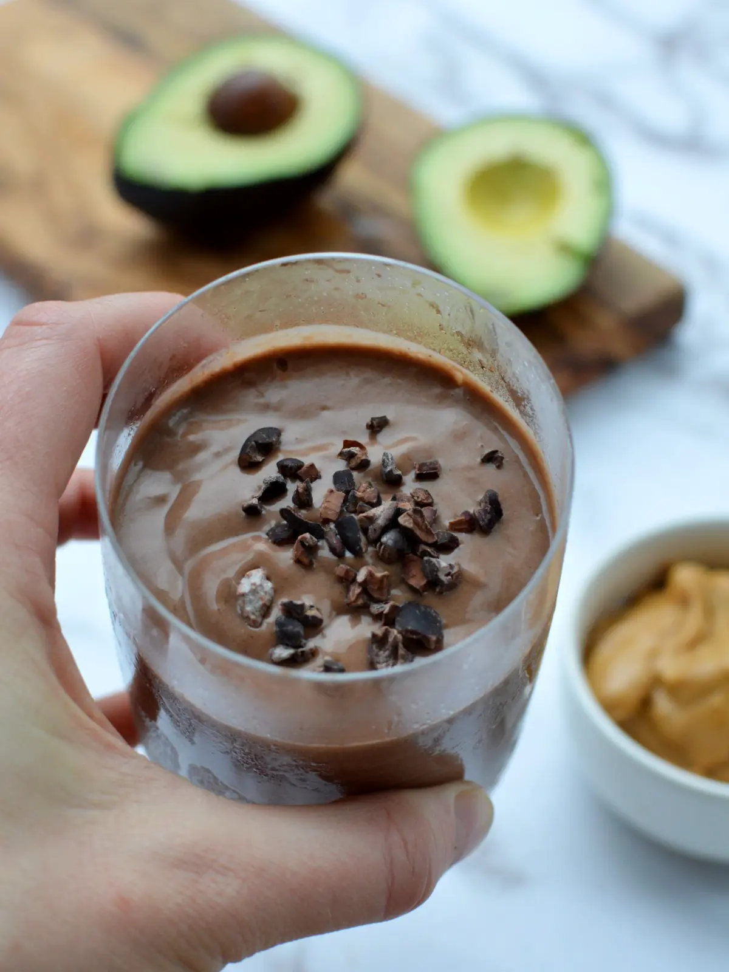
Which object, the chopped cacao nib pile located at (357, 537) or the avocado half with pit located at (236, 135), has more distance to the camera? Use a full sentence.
As for the chopped cacao nib pile located at (357, 537) and the avocado half with pit located at (236, 135), the farther away is the avocado half with pit.
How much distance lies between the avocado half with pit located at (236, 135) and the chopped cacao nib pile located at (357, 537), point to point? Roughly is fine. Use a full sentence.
The distance separating the avocado half with pit located at (236, 135) and the chopped cacao nib pile located at (357, 537) is roughly 230 mm.
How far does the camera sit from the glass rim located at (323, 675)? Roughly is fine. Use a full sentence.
From where the picture was taken, the glass rim located at (323, 675) is about 289 mm away.
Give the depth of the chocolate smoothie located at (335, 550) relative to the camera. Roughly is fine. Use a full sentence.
Along the camera's viewing axis, the chocolate smoothie located at (335, 550) is 325 mm out.
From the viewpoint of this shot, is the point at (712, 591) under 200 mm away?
no
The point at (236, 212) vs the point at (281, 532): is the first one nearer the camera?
no
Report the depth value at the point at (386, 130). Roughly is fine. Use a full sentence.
The point at (386, 130) appears at a camera distance of 559 mm.
